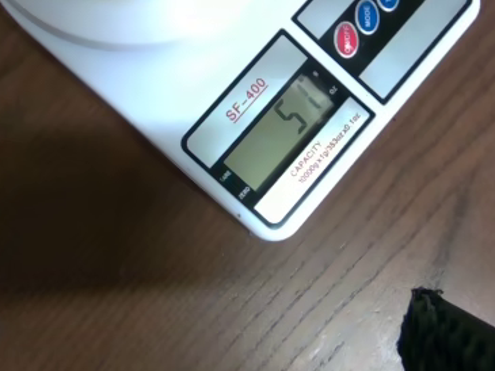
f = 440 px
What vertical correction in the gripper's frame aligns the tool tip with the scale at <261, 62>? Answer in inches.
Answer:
Move the gripper 1.1 inches up.
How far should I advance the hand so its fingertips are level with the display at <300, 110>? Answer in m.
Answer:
0.108 metres forward.
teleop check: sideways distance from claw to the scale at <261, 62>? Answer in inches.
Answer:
About 1.0 inches to the right, I think.
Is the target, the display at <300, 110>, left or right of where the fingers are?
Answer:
right
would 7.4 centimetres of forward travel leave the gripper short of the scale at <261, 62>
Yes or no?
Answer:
yes
